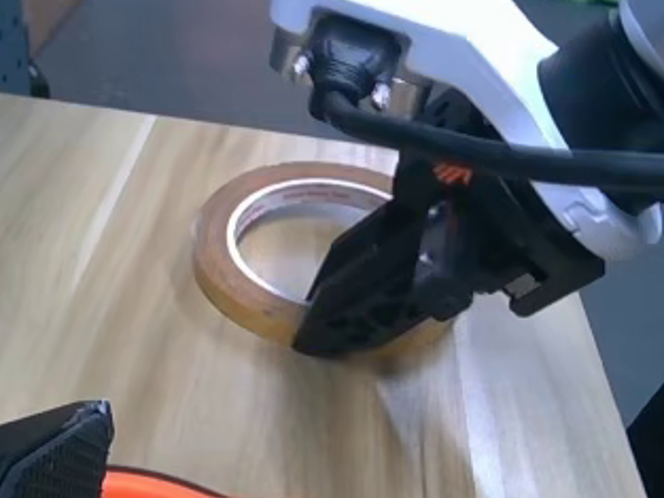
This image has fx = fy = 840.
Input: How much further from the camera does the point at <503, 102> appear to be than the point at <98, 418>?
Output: ~99 millimeters.
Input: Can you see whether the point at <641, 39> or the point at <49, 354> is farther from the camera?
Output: The point at <49, 354>.
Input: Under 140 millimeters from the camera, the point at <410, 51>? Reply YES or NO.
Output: NO.
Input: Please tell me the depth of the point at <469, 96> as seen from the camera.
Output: ~197 millimeters.
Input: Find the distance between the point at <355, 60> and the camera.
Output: ~187 millimeters.
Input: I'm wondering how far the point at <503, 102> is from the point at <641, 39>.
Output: ~34 millimeters.
